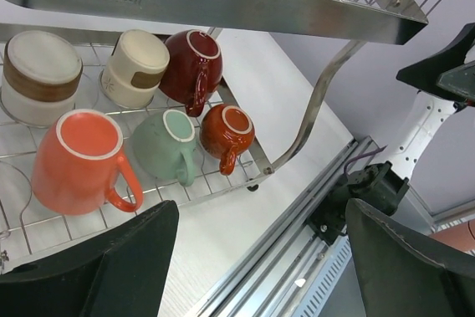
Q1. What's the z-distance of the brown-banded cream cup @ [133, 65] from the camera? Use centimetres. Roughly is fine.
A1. 40cm.

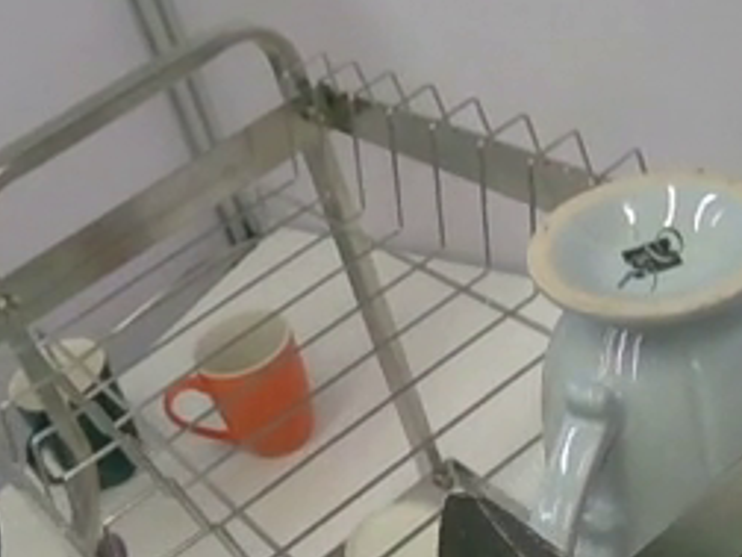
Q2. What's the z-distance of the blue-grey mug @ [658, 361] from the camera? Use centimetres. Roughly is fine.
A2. 30cm.

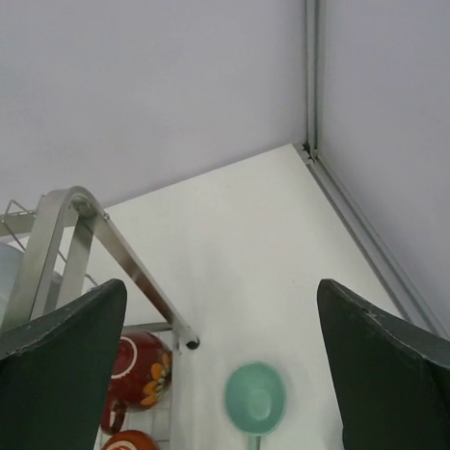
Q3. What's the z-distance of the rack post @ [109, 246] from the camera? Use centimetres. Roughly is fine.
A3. 38cm.

